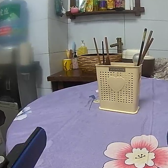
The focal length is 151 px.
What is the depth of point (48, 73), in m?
1.203
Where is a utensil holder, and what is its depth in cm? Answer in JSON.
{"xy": [119, 87], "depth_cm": 46.9}
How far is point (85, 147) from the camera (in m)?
0.319
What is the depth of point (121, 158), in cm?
28.1
